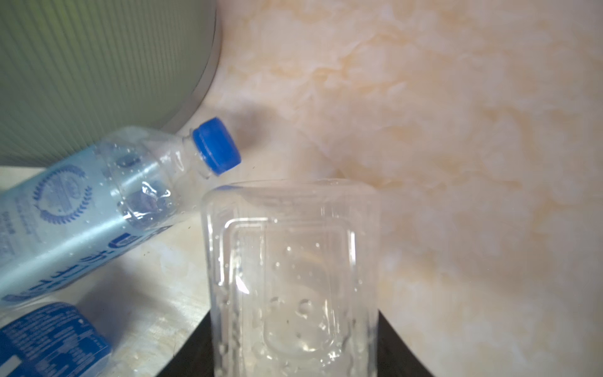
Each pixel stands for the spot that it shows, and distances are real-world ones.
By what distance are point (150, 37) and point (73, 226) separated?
10.0 cm

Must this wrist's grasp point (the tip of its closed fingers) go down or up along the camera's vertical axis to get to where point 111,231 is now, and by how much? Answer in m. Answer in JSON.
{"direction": "up", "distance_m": 0.024}

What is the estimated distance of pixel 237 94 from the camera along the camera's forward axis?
175mm

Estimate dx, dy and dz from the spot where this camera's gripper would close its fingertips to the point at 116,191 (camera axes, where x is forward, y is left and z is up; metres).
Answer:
(0.017, 0.091, 0.044)

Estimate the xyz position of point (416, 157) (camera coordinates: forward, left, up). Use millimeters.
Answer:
(174, -102, 16)

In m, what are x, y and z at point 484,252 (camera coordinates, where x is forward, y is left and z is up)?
(0.169, -0.153, -0.055)

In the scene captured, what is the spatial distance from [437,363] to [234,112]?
0.24 metres

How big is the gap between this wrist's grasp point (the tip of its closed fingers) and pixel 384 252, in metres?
0.10

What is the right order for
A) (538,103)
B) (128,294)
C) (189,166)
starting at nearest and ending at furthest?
(189,166)
(128,294)
(538,103)

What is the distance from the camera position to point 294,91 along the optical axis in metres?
0.18

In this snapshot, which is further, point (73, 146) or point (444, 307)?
point (444, 307)

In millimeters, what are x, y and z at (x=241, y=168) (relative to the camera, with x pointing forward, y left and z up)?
(169, 41, 8)

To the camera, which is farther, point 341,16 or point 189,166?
point 341,16

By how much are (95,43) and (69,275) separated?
118mm

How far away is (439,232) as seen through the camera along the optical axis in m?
0.17

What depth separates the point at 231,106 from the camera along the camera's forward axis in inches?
6.85

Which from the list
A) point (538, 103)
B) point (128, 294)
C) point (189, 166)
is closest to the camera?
point (189, 166)

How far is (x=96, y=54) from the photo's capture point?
0.10m

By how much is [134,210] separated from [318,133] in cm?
13.2

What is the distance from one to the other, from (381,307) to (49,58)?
0.23 meters

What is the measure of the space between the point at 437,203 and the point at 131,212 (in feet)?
0.70

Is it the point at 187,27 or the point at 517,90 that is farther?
the point at 517,90

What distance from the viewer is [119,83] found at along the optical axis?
0.376ft

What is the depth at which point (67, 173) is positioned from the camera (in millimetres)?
110

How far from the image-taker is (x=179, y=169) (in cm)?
12.7

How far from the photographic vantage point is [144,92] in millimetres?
132

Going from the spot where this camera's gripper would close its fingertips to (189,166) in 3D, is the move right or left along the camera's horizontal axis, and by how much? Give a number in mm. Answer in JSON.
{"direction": "left", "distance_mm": 62}
